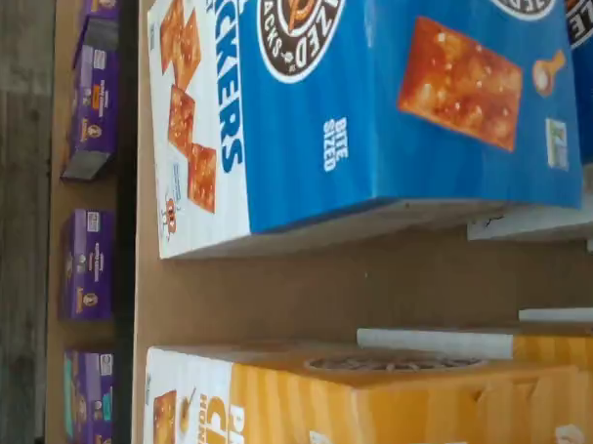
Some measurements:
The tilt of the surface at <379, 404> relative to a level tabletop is 27°.
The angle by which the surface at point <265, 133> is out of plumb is 2°.
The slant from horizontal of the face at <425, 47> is 13°.
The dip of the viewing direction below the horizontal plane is 62°.
